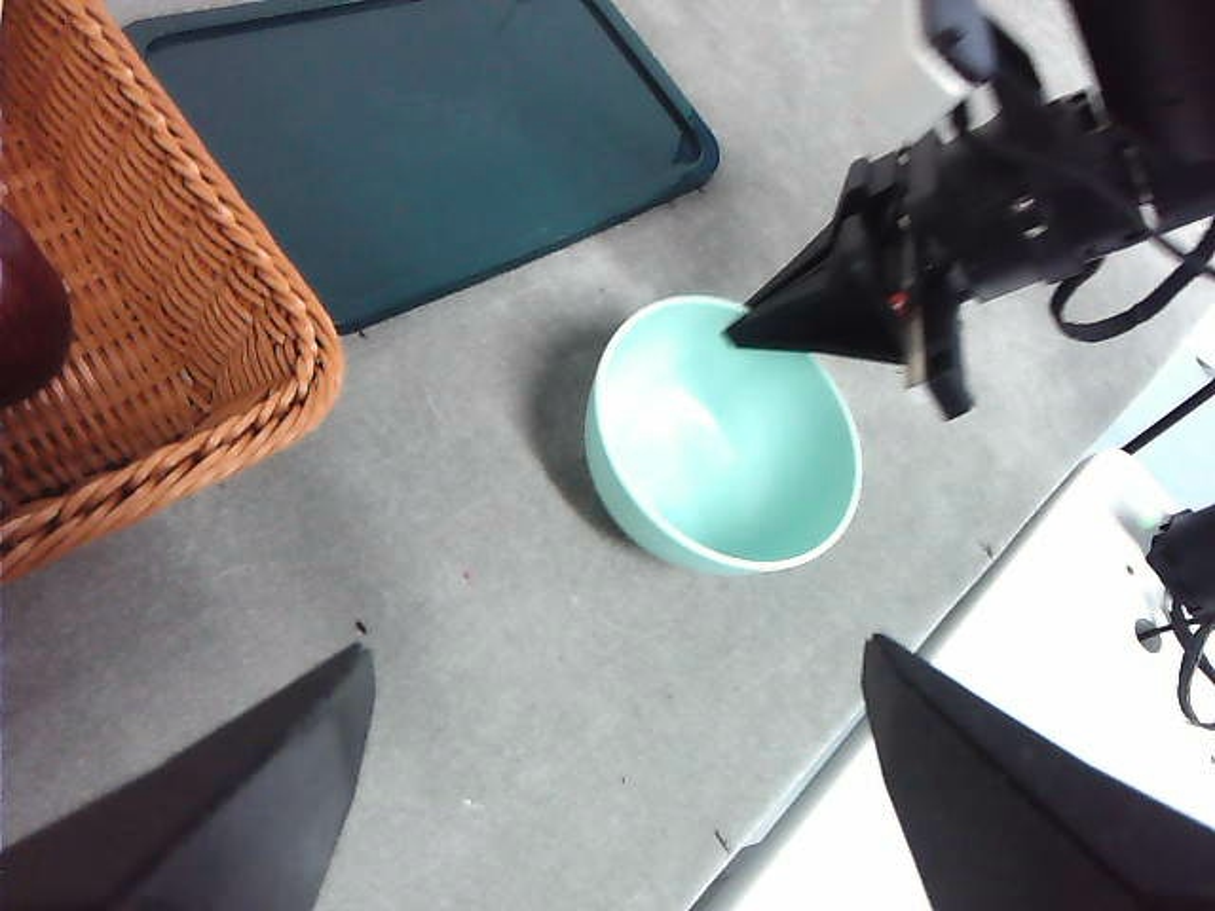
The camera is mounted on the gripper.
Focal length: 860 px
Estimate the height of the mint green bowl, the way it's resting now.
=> About 5.5 cm
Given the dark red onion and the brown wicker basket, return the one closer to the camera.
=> The dark red onion
